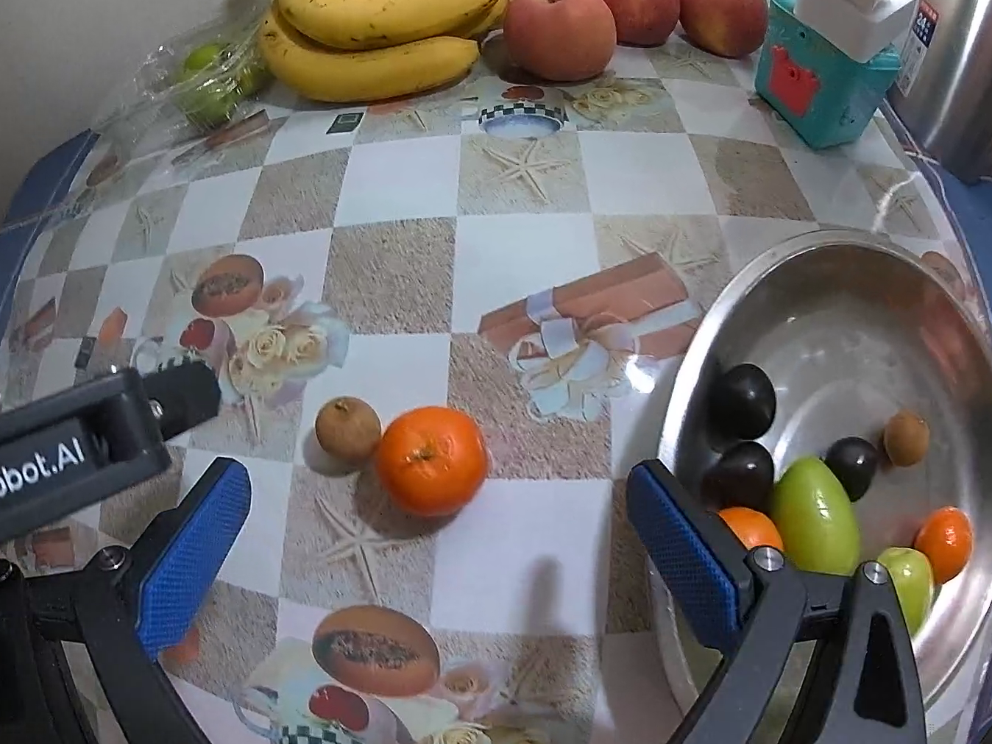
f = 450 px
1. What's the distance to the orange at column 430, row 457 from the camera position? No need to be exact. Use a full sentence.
The image puts the orange at column 430, row 457 at a depth of 14 centimeters.
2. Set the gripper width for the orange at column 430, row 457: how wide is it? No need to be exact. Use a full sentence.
Width-wise, the orange at column 430, row 457 comes in at 4 centimeters.
